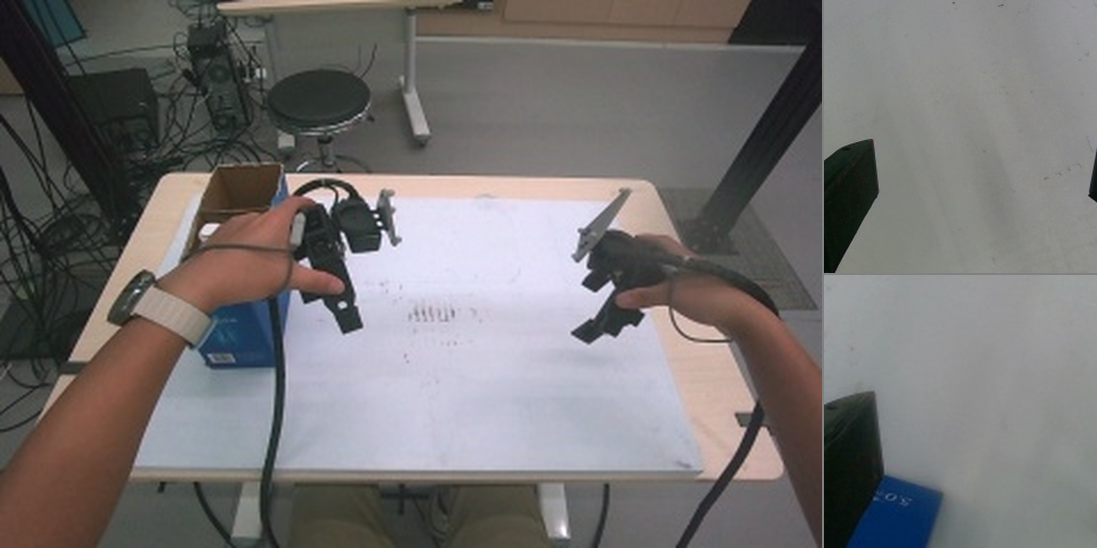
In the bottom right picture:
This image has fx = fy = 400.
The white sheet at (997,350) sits 0.270 metres from the camera.
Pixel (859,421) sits 0.091 metres from the camera.
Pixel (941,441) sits 0.291 metres from the camera.
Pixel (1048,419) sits 0.279 metres from the camera.
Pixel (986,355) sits 0.272 metres from the camera.
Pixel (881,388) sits 0.286 metres from the camera.
